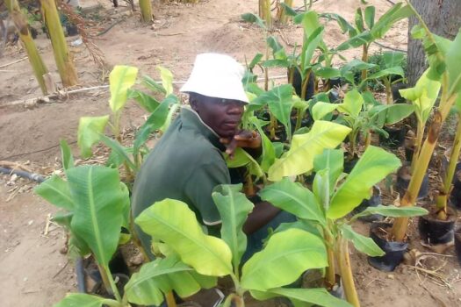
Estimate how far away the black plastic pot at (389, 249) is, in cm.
251.0
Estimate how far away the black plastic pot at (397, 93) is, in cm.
419.5
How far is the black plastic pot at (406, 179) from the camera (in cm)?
309.4
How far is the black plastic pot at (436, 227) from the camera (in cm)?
262.5
